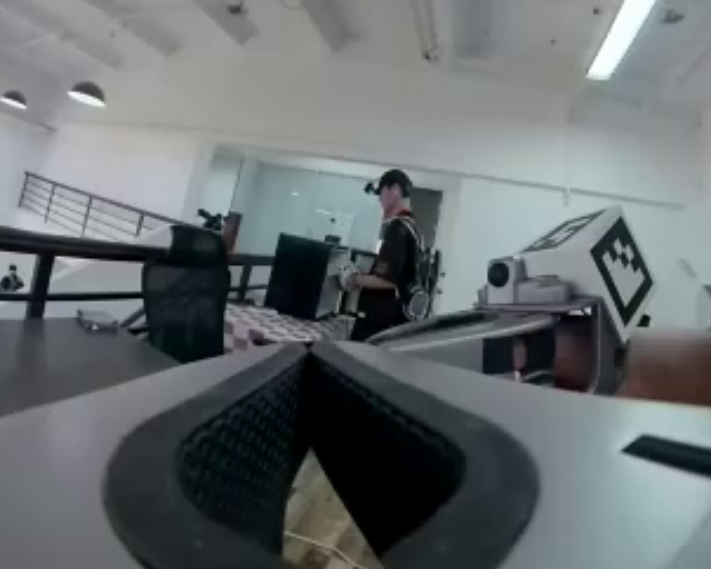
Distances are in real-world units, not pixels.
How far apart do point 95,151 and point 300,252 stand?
5.083 meters

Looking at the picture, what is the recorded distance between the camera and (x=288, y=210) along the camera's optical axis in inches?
208.00

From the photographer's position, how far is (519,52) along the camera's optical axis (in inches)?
112.98

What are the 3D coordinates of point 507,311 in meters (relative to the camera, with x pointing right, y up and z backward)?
(0.098, -0.021, -0.233)

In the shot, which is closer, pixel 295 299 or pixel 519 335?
pixel 519 335

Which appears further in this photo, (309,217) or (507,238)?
(309,217)

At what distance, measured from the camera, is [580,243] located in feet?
0.678

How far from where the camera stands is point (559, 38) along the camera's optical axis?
249.8 cm

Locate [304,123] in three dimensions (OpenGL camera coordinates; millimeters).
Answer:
(-560, 1815, -3699)

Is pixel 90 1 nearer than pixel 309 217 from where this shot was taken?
Yes

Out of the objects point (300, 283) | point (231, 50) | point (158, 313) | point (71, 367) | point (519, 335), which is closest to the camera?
point (519, 335)

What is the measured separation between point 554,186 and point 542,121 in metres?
0.660

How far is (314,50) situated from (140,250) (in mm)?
3513

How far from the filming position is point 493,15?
241.2 centimetres

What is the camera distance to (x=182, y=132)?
4197 mm

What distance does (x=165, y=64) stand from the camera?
4116 mm

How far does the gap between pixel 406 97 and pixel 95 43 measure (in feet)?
15.627

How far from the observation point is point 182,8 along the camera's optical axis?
291.3cm

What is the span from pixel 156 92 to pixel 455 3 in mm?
4371

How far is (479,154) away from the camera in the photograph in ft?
10.708

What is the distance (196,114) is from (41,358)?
4.323 m

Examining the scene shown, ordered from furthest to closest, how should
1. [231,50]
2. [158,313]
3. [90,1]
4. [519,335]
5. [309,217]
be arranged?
1. [309,217]
2. [231,50]
3. [90,1]
4. [158,313]
5. [519,335]

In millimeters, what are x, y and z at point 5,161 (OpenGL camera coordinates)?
(-6392, 1753, -4399)
